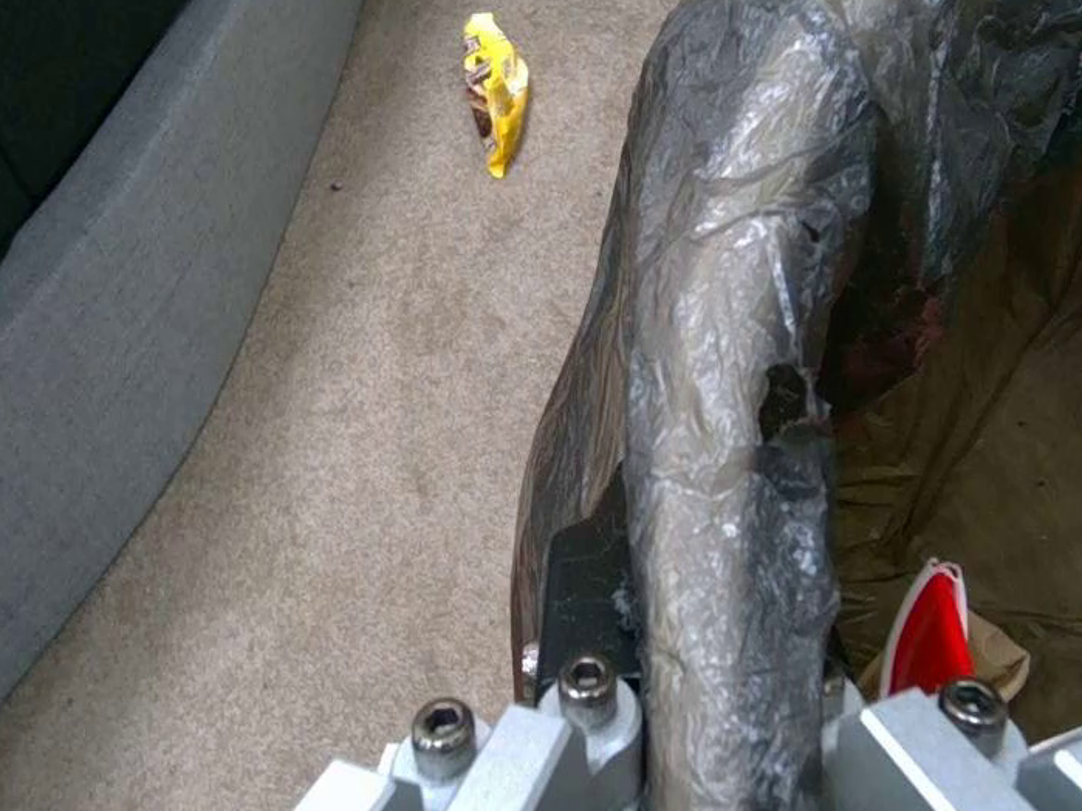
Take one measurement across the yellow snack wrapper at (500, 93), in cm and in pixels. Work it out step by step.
Physical size ≈ 6.8 cm
Edges: (468, 97), (528, 90)
Apparent size = √((528 - 468)² + (97 - 90)²) = 60 px
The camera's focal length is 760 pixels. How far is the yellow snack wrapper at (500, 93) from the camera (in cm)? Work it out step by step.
Distance from the camera = focal length × physical size / apparent size = 760 × 6.8 / 60 = 86.1 cm
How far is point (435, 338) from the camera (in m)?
0.696
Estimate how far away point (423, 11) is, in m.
0.969
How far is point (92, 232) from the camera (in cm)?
53.0
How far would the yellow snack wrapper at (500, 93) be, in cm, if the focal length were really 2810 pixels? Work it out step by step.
Distance from the camera = focal length × physical size / apparent size = 2810 × 6.8 / 60 = 318.5 cm
